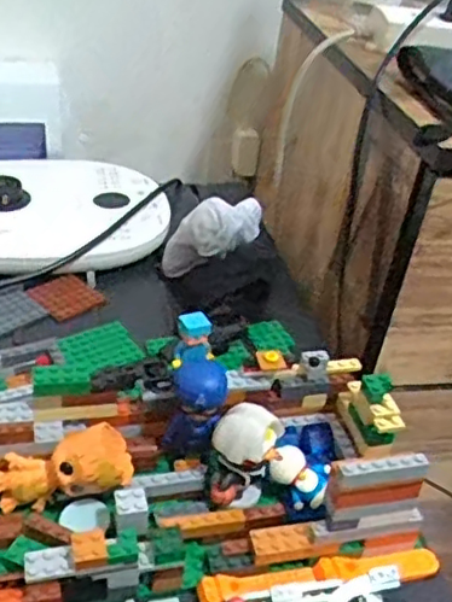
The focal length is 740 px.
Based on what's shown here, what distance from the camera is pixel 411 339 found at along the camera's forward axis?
22.80 inches

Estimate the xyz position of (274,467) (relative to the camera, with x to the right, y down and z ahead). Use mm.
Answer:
(29, 99, 433)

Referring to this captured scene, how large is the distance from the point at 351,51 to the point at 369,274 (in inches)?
8.07

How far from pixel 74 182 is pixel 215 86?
267 millimetres

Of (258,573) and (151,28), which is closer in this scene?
(258,573)

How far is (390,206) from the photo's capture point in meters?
0.549

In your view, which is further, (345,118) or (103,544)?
(345,118)

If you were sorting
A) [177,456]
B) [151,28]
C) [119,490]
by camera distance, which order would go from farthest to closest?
[151,28]
[177,456]
[119,490]

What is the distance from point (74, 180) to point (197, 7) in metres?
0.285

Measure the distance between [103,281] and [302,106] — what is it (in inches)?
10.76

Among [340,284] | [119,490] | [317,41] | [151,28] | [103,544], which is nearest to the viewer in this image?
[103,544]

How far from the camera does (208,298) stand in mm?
629

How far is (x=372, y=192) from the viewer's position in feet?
1.884

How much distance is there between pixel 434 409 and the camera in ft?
2.092

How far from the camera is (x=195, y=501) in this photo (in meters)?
0.431

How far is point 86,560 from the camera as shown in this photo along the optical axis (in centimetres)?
35.7

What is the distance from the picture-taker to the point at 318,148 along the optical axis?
70.2 centimetres

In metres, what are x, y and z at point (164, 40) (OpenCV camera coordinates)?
(-0.074, -0.313, 0.890)

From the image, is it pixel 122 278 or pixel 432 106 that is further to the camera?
pixel 122 278

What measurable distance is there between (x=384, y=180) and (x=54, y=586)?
1.198 feet

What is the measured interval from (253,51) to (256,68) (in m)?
0.022

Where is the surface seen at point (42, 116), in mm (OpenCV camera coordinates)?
(-187, -188, 753)

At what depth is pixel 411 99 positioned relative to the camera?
551mm
